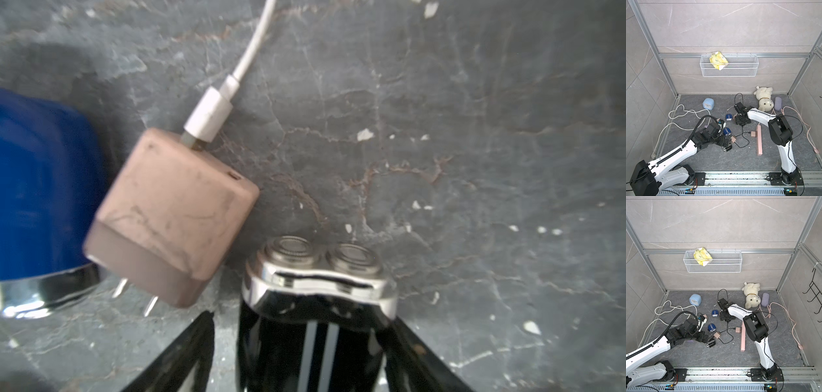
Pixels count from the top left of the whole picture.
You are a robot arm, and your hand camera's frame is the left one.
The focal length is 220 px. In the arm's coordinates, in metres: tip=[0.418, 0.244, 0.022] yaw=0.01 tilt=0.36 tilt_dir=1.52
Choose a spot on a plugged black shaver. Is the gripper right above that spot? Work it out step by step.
Plugged black shaver: pixel (315, 289)
Where the gripper would land: (302, 321)
Offset right in the image ≈ 0.003 m
Offset up in the image ≈ 0.026 m
Image right, in the arm's axes = (cos(yaw), sin(yaw)) = (cos(0.01), sin(0.01)) = (1.000, 0.010)
Image up, in the arm's axes = (-sin(yaw), cos(yaw)) = (-0.010, 1.000)
Move = offset right · image right + offset up · image up = 0.003 · (1.000, 0.010) + 0.026 · (-0.010, 1.000) = (0.003, 0.026) m
Goal = tip + move = (0.418, 0.244) + (0.003, 0.026) = (0.421, 0.270) m
Length of the move = √(0.003² + 0.026²) = 0.026 m
Lined up (within 0.02 m)? 0.026 ≥ 0.02, so no
